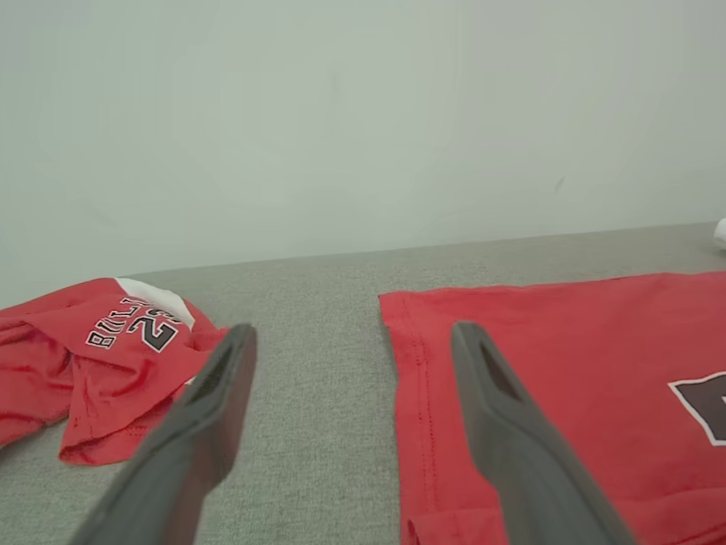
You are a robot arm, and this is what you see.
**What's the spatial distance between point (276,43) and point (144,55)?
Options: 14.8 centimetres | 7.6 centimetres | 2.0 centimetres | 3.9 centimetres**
14.8 centimetres

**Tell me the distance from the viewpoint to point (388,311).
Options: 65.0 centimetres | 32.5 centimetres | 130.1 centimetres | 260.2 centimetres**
32.5 centimetres

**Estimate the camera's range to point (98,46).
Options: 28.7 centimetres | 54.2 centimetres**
54.2 centimetres

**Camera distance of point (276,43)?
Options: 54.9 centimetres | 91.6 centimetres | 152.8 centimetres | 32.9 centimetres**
54.9 centimetres

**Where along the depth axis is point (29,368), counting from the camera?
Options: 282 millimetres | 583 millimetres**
282 millimetres

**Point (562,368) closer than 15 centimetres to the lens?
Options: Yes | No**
No

